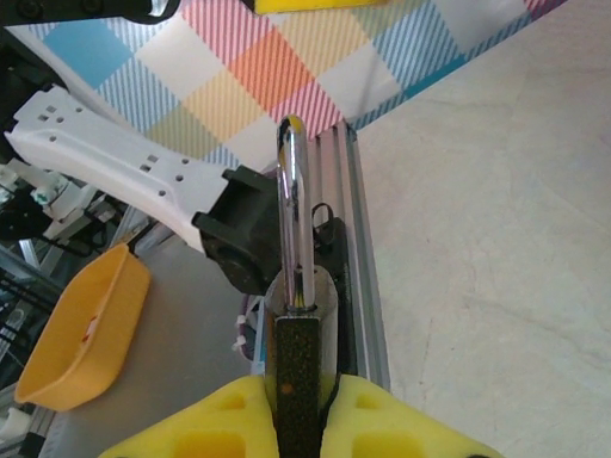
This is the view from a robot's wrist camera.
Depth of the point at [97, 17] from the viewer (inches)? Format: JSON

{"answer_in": 5.3}

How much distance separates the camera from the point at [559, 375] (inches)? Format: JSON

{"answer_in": 11.3}

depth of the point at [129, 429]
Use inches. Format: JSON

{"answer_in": 20.5}

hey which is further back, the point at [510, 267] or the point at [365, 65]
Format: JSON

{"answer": "point at [365, 65]"}

